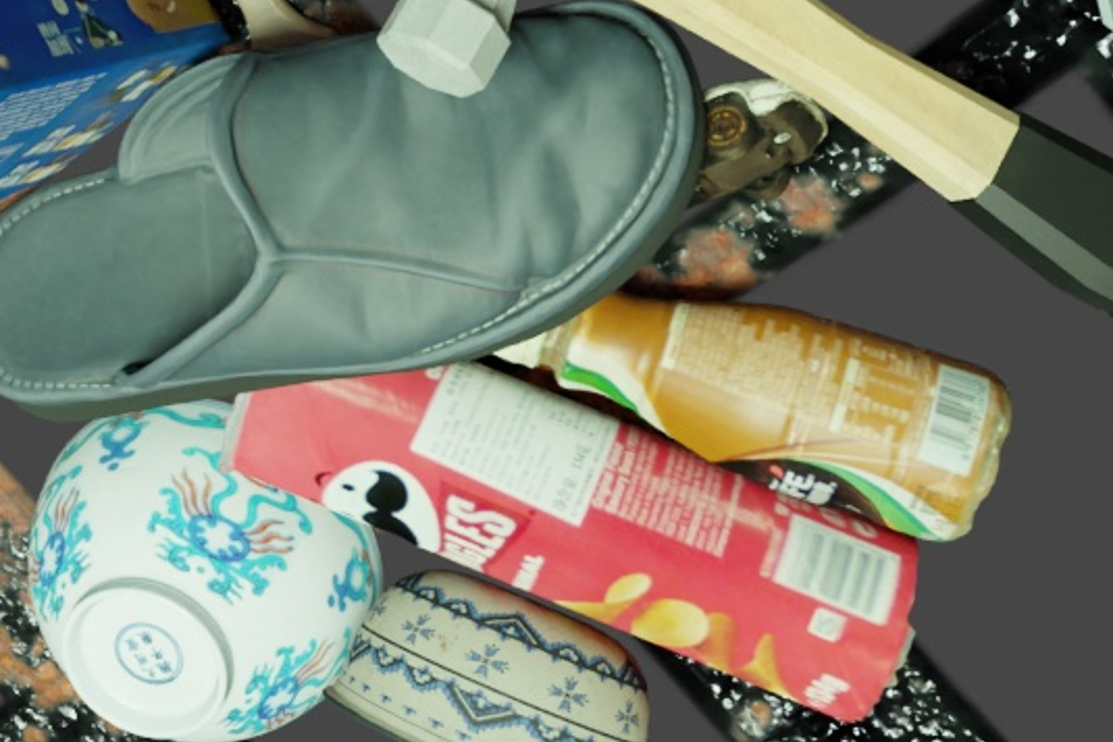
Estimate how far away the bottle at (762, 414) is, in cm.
63.0
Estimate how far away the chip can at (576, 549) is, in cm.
66.0
